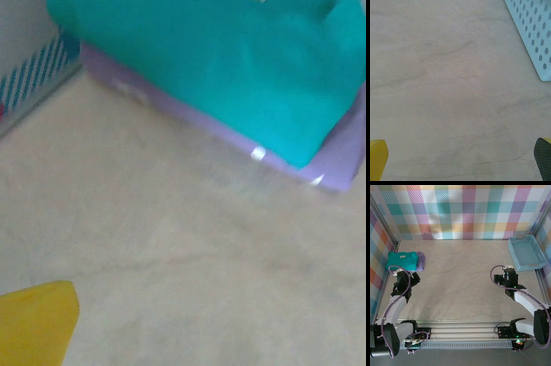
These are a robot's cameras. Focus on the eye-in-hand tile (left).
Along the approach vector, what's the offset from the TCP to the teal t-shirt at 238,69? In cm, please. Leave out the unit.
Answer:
14.2
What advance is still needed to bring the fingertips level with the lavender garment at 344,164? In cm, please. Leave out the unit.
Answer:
14.4
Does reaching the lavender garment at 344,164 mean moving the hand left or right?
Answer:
right
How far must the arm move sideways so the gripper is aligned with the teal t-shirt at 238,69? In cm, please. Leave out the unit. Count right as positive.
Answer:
0.8
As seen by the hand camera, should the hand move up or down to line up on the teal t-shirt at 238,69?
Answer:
up
